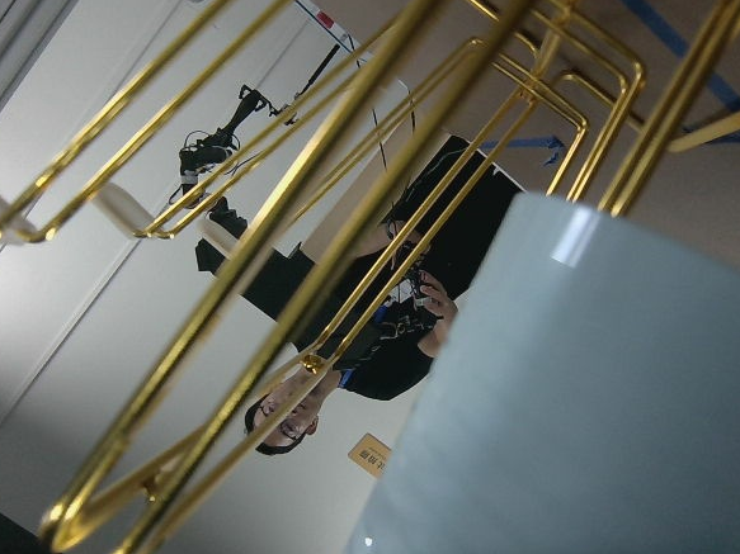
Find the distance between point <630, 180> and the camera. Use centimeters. roughly 10.7 cm
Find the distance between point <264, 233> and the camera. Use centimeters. roughly 10.4 cm
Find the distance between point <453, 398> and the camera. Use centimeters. roughly 9.9 cm
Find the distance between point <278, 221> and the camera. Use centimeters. roughly 10.4 cm
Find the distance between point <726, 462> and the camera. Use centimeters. roughly 9.2 cm
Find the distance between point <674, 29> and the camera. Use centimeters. roughly 18.8 cm
